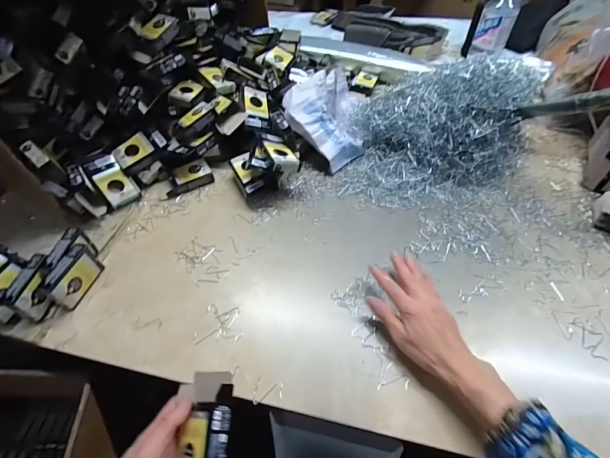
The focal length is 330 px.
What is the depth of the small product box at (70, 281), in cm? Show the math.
Endpoints: (93, 253), (53, 301)
Actual span ≈ 8.5 cm
Span in the image = sqrt((93 - 53)^2 + (301 - 253)^2) = 62 px
Depth = focal length * actual span / span in the image = 330 * 8.5 / 62 = 45.2 cm
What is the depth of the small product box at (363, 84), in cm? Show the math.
Endpoints: (352, 79), (375, 86)
Actual span ≈ 5.8 cm
Span in the image = sqrt((375 - 352)^2 + (86 - 79)^2) = 24 px
Depth = focal length * actual span / span in the image = 330 * 5.8 / 24 = 79.8 cm
